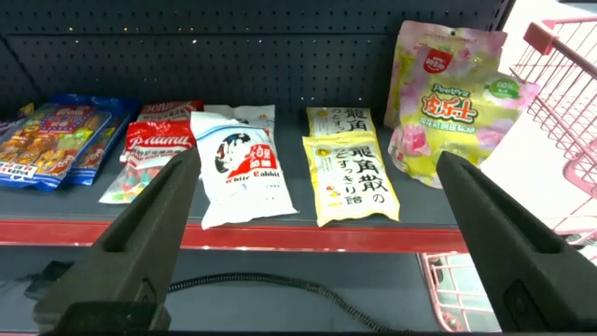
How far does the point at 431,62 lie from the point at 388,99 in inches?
4.95

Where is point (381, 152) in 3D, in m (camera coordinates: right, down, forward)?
(0.146, -0.038, 0.546)

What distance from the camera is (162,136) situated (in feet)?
1.698

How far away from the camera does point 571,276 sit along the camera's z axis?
0.074m

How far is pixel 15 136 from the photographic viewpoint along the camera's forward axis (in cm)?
51.8

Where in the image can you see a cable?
(261, 277)

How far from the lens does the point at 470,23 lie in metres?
0.503

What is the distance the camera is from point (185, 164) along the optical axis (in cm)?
11.8

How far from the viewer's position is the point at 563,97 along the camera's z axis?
434mm

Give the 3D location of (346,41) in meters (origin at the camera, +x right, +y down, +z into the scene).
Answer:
(0.083, -0.228, 0.528)

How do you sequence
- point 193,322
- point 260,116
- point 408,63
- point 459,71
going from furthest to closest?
point 193,322 → point 260,116 → point 408,63 → point 459,71

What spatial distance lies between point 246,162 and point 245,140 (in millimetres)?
37

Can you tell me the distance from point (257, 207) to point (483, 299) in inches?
24.75

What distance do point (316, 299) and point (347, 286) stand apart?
81mm

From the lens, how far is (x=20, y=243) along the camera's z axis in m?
0.460

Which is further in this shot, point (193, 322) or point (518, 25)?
point (193, 322)

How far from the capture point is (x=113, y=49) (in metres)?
0.545

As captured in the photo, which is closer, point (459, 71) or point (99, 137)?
point (459, 71)
